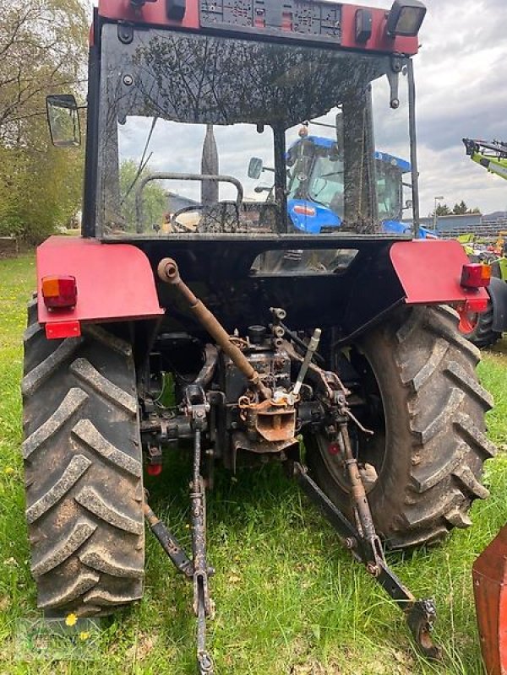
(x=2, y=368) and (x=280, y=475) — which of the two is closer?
(x=280, y=475)

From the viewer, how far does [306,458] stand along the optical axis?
339 cm

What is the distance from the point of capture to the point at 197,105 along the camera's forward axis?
2.41 m

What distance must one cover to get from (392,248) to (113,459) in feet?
4.67

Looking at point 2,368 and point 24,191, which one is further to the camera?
point 24,191

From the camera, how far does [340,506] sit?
3049mm

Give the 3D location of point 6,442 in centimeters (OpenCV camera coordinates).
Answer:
(-162, 69, 389)

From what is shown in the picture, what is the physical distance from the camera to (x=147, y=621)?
7.51 ft

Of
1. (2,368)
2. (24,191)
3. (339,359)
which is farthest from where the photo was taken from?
(24,191)

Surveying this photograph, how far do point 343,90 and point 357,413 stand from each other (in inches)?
59.0

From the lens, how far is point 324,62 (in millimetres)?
2463

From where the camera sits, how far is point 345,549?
272 cm

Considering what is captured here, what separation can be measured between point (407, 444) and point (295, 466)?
2.08 feet

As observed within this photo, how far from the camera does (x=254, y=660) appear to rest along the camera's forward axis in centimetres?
208

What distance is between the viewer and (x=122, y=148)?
2.26m

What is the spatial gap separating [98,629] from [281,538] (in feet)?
3.24

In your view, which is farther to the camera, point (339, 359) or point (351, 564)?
point (339, 359)

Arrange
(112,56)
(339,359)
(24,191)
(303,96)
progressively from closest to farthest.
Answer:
(112,56), (303,96), (339,359), (24,191)

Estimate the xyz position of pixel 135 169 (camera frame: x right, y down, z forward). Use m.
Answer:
(-0.46, -0.66, 2.32)

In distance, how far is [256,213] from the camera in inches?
106

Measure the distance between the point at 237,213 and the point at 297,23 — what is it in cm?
79

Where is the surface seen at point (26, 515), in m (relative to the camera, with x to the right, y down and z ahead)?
(-0.77, 0.60, 2.00)

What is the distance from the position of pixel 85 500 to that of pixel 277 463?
156cm
